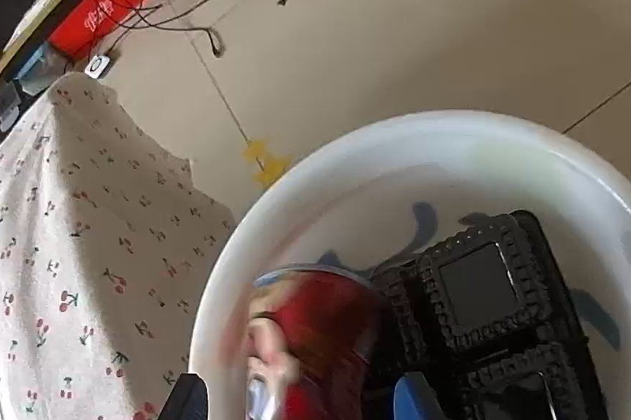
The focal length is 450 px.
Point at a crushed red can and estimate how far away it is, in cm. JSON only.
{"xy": [313, 324], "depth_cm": 15.9}
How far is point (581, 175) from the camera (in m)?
0.13
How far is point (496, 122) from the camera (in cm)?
14.5
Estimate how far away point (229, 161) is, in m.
0.63
